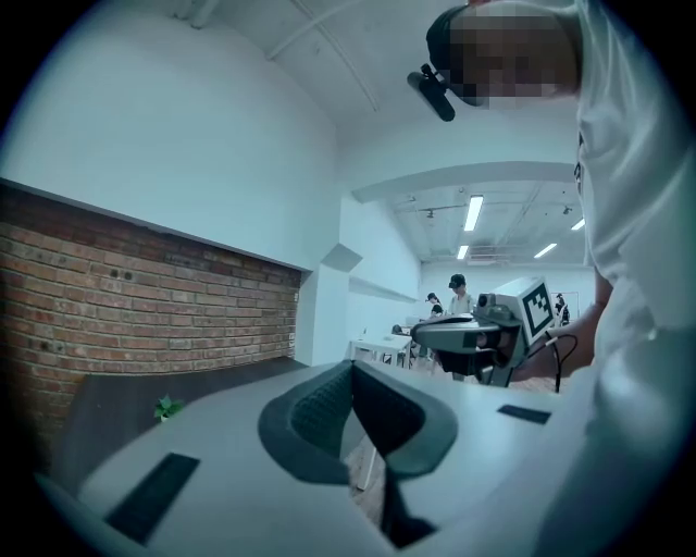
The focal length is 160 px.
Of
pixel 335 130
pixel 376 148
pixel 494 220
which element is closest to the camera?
pixel 376 148

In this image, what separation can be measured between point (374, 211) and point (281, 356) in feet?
6.961

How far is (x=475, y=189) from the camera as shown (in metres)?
2.139

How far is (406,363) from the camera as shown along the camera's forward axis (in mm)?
2230

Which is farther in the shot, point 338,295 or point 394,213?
point 394,213

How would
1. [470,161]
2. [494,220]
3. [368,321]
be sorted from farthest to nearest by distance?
1. [494,220]
2. [368,321]
3. [470,161]

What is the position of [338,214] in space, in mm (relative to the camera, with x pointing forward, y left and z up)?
(1152, 71, 473)

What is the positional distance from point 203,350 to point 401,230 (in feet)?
12.204

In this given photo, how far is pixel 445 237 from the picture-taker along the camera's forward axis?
3878 millimetres

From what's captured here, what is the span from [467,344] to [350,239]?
1164 mm

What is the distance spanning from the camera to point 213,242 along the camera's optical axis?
636 millimetres

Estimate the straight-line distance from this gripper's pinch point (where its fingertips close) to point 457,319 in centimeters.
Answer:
18.5

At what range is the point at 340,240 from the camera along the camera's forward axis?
3.730 ft

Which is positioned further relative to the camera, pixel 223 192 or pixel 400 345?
pixel 400 345

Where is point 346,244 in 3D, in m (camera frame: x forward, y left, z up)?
(1.194, 0.016, 0.260)

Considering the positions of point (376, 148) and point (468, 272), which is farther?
point (468, 272)

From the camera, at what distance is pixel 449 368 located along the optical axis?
210 mm

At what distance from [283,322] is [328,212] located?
887mm

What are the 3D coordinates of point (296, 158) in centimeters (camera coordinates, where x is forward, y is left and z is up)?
(102.6, 38.6, 89.9)

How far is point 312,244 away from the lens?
120.2cm

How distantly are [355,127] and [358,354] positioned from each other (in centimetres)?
260.4

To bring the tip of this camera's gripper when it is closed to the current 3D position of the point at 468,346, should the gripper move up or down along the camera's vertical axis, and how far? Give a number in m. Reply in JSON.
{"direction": "down", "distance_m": 0.025}

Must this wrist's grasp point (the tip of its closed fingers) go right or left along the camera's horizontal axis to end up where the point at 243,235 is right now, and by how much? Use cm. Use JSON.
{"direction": "left", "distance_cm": 55.8}

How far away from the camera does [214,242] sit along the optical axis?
25.26 inches

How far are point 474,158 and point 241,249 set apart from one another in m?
1.564

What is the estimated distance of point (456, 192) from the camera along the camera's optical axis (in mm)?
2284

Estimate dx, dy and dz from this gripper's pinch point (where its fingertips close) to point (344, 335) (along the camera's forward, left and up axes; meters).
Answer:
(1.321, 0.047, -0.454)
